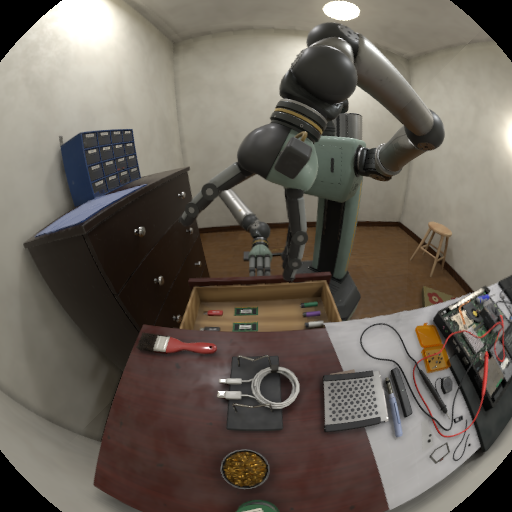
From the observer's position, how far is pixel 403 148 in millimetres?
322

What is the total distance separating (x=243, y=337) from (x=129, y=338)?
19.67 inches

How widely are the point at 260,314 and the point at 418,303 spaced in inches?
57.54

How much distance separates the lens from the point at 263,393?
240 mm

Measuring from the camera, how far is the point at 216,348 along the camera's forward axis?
31.4cm

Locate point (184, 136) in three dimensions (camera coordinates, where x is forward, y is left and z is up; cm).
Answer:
(175.1, 78.8, 131.7)

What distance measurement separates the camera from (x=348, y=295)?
3.323 ft

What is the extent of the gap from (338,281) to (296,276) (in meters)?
0.709

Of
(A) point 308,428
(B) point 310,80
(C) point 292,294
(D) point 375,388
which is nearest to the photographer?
(B) point 310,80

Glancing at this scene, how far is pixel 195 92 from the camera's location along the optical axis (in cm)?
147.2

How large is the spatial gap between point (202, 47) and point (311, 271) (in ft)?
8.287

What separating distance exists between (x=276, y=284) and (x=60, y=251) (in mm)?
643

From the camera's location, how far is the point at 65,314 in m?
0.513

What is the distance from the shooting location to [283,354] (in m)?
0.305

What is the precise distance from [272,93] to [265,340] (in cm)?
218.6

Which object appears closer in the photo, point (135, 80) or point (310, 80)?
point (310, 80)

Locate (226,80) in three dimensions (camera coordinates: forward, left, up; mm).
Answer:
(1414, 307, 1828)

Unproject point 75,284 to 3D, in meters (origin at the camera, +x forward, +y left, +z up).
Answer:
(0.413, 0.564, -0.089)

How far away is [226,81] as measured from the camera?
142.1 cm

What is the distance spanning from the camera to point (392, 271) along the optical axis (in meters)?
1.513

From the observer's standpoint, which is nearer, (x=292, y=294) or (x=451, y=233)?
(x=292, y=294)

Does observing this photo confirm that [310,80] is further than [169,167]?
No

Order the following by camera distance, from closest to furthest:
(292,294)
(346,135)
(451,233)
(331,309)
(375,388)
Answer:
(375,388)
(331,309)
(292,294)
(346,135)
(451,233)
